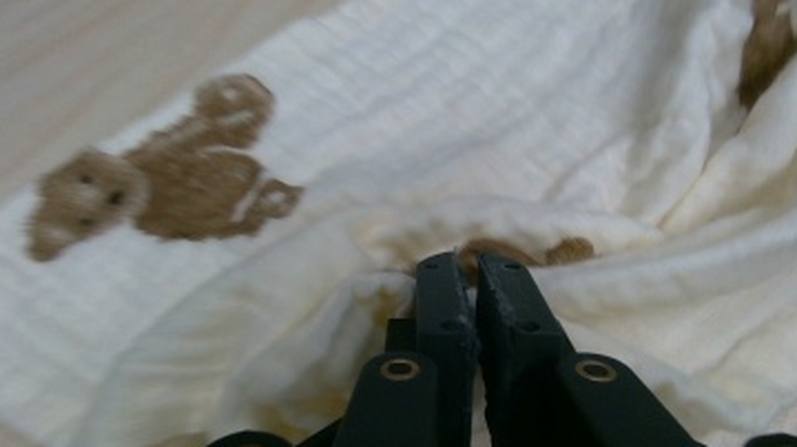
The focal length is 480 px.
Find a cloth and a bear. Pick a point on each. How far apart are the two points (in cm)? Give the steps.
Cloth: pixel (530, 125), depth ≈ 15.2 cm
Bear: pixel (182, 184), depth ≈ 14.1 cm
Gap in the image plane ≈ 10.7 cm
Depth gap = 15.2 - 14.1 = 1.1 cm
Straight-line distance = sqrt(gap in the image plane^2 + depth gap^2) = sqrt(10.7^2 + 1.1^2) = 10.8 cm
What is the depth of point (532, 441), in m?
0.078
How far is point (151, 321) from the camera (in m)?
0.123
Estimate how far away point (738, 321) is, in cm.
12.4
